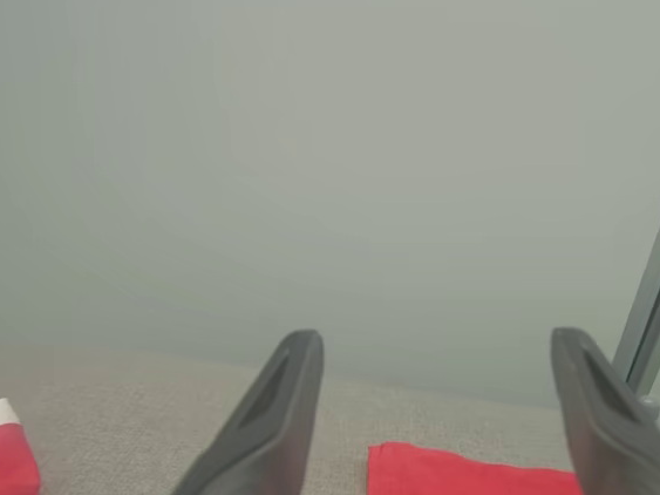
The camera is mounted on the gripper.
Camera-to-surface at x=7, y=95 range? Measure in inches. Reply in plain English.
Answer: I'd say 26.5 inches.
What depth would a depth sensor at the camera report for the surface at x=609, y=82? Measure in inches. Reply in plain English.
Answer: Depth: 23.7 inches.
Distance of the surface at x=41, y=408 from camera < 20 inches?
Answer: Yes
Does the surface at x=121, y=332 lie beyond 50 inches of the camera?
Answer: No
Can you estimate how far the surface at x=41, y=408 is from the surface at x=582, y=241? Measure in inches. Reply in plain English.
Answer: My estimate is 22.0 inches.
